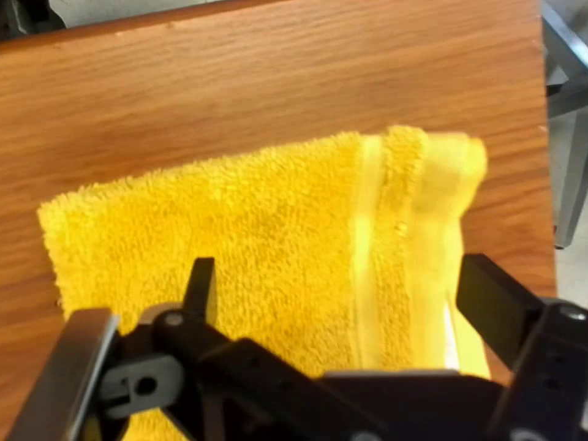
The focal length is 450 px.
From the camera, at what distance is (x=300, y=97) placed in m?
0.198

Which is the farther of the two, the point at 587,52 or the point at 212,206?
the point at 587,52

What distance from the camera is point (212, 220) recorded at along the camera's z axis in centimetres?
18.9

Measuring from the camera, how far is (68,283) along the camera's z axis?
0.183 m

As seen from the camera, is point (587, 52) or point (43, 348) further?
point (587, 52)

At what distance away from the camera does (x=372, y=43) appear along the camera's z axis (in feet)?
0.659

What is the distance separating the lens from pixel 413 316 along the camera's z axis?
202mm

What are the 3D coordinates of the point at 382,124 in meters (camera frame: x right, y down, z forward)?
(0.040, -0.044, 0.207)

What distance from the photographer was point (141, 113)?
7.22 inches

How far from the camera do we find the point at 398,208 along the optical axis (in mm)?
200

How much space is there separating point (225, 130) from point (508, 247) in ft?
0.498

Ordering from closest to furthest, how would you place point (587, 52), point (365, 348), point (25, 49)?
point (25, 49) < point (365, 348) < point (587, 52)

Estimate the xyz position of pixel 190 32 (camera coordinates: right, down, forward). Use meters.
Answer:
(-0.043, -0.077, 0.183)

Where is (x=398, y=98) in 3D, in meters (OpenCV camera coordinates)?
(0.047, -0.055, 0.207)

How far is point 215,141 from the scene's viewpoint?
0.192 meters

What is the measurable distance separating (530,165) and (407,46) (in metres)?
0.084

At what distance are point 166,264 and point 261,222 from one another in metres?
0.044

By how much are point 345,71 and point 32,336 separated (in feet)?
0.591

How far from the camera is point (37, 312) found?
0.618 ft

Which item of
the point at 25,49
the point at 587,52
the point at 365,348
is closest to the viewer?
the point at 25,49

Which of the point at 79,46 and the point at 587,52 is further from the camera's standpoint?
the point at 587,52

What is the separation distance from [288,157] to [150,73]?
0.067 meters

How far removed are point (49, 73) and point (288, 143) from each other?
0.101 metres
